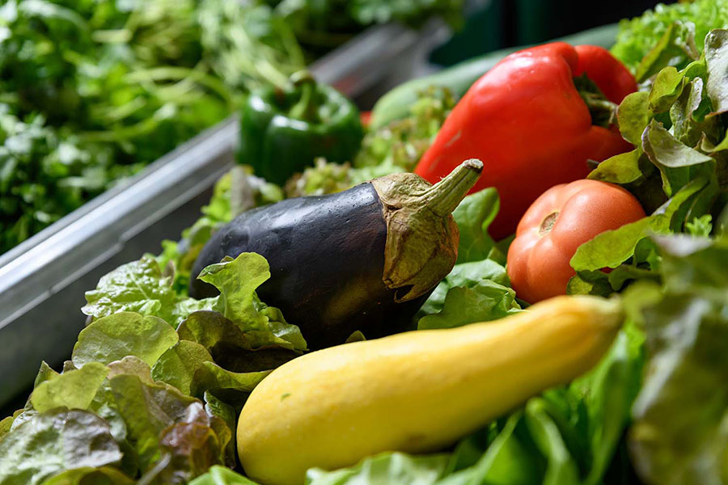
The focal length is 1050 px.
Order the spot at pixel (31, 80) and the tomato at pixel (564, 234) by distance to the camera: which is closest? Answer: tomato at pixel (564, 234)
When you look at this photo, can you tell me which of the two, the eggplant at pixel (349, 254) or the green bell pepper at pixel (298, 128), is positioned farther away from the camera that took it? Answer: green bell pepper
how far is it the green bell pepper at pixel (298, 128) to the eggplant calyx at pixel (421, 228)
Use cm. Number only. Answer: 34.0
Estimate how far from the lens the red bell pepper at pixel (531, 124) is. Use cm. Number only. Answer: 64.9
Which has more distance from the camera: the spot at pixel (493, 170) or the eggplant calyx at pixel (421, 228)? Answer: spot at pixel (493, 170)
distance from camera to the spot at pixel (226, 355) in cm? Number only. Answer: 56.6
